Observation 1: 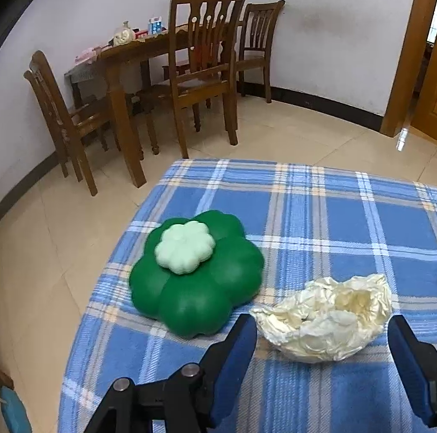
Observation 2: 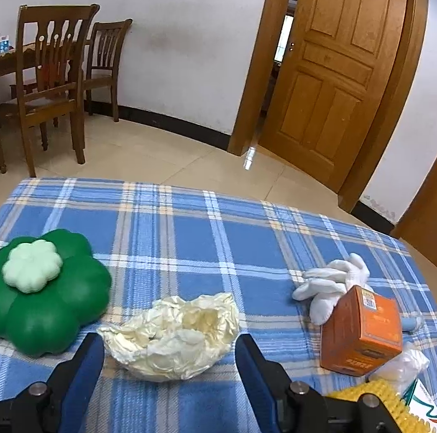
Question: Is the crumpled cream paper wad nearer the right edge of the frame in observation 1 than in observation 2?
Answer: Yes

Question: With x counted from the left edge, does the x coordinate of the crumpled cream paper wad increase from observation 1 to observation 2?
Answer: No

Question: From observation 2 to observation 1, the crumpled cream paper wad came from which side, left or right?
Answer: Left

